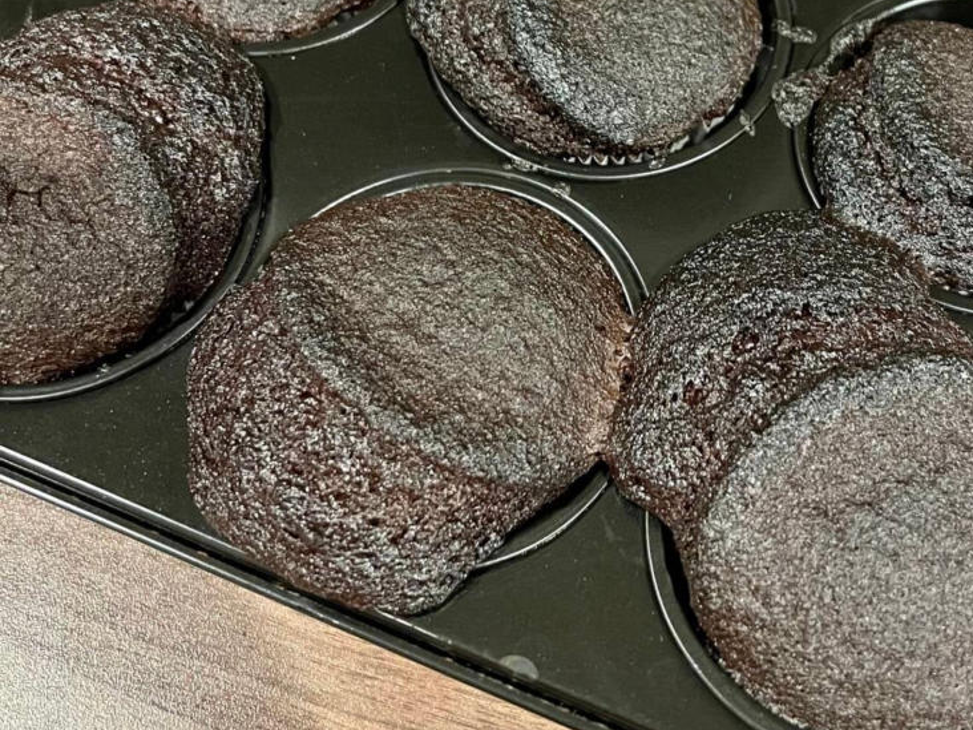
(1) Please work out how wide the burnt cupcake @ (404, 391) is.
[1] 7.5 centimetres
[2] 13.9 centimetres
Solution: 1
